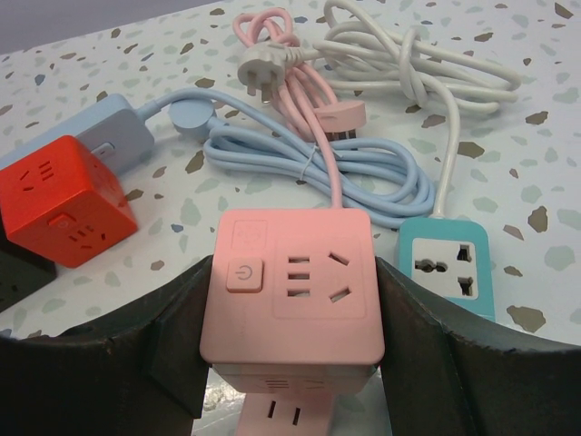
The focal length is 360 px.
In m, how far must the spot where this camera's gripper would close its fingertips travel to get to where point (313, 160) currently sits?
0.127

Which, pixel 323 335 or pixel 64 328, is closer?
pixel 323 335

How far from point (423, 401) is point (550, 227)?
20.2cm

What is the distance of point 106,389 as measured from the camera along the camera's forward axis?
62mm

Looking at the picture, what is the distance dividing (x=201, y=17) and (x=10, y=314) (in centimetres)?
36.2

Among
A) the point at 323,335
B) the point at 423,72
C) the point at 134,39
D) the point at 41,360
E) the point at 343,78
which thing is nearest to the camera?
the point at 41,360

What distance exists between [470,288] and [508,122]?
0.523ft

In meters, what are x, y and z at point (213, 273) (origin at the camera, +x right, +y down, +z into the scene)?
(-0.029, 0.018, 0.124)

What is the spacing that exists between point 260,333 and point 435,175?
19.9cm

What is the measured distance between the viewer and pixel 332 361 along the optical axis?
107 millimetres

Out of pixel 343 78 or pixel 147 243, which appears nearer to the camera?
pixel 147 243

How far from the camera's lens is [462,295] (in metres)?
0.186

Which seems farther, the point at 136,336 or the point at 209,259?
the point at 209,259

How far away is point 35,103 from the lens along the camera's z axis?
1.252 feet

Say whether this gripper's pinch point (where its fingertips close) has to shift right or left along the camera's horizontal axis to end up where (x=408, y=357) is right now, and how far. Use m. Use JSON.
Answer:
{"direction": "right", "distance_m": 0.031}

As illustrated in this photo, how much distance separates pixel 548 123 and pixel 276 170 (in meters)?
0.211

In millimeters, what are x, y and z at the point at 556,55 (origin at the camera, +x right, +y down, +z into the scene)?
(222, -144, 303)

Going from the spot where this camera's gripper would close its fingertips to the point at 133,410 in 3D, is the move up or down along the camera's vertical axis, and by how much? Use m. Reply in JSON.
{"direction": "down", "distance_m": 0.020}

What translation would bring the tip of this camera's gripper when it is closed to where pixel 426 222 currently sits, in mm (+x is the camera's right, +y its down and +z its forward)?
(77, -18, 60)

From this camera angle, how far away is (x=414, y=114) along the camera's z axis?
0.293m

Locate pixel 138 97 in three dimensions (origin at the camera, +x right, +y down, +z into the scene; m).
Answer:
(-0.161, -0.127, 0.358)

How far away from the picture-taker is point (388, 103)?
0.996ft

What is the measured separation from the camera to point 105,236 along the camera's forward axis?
262 mm

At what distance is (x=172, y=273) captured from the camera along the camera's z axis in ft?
0.829

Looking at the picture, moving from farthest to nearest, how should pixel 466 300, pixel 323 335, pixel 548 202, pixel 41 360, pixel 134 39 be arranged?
pixel 134 39 > pixel 548 202 > pixel 466 300 > pixel 323 335 > pixel 41 360

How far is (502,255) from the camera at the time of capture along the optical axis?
0.224 metres

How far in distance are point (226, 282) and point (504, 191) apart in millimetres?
214
